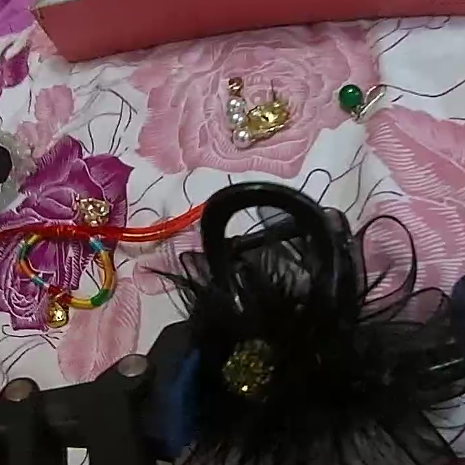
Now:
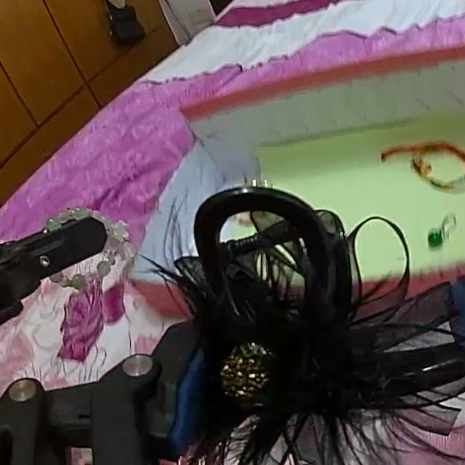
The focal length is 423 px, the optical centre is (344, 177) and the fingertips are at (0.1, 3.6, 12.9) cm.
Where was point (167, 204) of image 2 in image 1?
out of view
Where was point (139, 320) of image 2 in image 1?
[44, 73]
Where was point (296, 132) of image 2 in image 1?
out of view
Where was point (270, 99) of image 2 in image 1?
out of view
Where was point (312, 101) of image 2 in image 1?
out of view
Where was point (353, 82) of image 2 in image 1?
out of view
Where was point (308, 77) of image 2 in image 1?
out of view
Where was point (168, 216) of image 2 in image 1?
out of view
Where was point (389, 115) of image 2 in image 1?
out of view
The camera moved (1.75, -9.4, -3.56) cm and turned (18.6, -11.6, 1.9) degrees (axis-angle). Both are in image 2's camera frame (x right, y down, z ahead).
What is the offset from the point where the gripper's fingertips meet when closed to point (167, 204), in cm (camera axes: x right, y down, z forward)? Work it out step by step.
Match in image 1: out of view, so can't triangulate
Depth by eye ≈ 32.7 cm
Right of the camera ≈ -14.6 cm
Down from the camera ≈ 2.2 cm
Offset = (right, down, depth) - fingertips = (-14.6, 2.2, 32.7) - (0.1, 3.6, 12.9) = (-14.7, -1.4, 19.8) cm
Between the fingers? no
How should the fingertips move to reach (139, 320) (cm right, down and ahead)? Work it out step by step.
Match in image 1: (44, 73)
Lens distortion: too large to triangulate
Depth by eye ≈ 28.7 cm
Right of the camera ≈ -15.9 cm
Down from the camera ≈ 11.1 cm
Offset = (right, down, depth) - fingertips = (-15.9, 11.1, 28.7) - (0.1, 3.6, 12.9) = (-16.0, 7.5, 15.8) cm
Between the fingers? no
